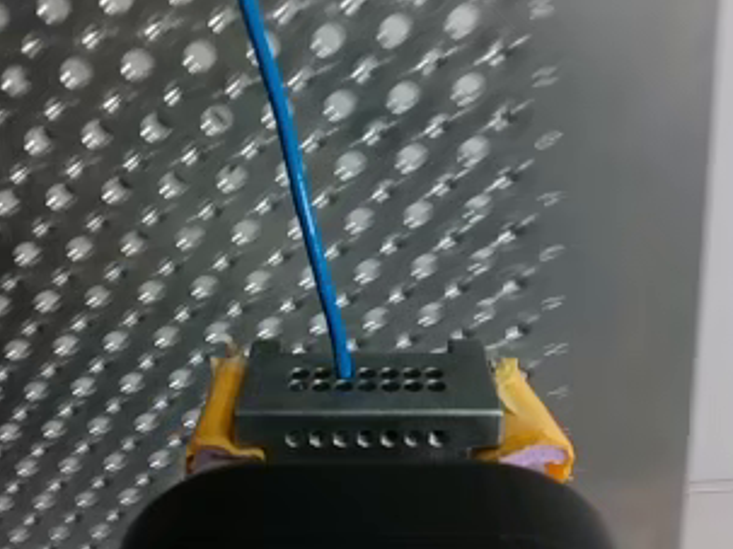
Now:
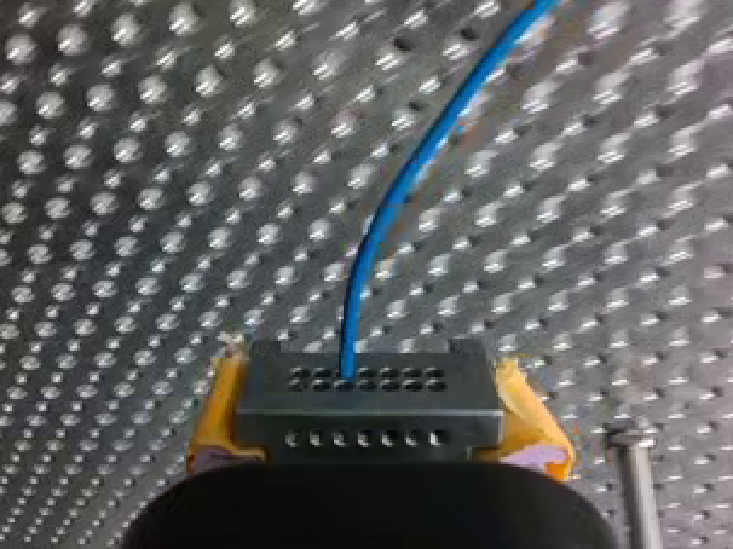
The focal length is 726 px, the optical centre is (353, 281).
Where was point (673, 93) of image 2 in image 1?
[39, 313]
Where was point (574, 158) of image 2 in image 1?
out of view
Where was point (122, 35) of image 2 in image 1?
out of view
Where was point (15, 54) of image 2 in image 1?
out of view
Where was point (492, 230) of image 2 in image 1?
out of view
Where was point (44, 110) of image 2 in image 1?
out of view
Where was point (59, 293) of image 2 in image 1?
out of view
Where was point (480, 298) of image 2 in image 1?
out of view
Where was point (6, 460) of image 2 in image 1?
out of view
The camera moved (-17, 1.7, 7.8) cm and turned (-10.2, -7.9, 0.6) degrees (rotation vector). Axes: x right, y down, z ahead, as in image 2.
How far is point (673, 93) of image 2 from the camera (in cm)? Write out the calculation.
Match in image 1: (39, 313)
Lens distortion: small
Corrected for the turn = (39, 313) rotated by (10.2, 7.9, -0.6) degrees = (150, 187)
Disparity in x = 150 - 673 = -523 px
Pixels from centre = 150 - 353 = -203 px
Depth = (focal length × move right - pixels from centre × move ahead) / disparity = (726 × (-17) - (-203) × 7.8) / (-523) = (-12342 - (-1583.4)) / (-523) = -10758.6 / (-523) = 20.6 cm
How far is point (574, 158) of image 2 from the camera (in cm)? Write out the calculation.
Match in image 1: out of view, so can't triangulate
Depth by eye ≈ 22.6 cm
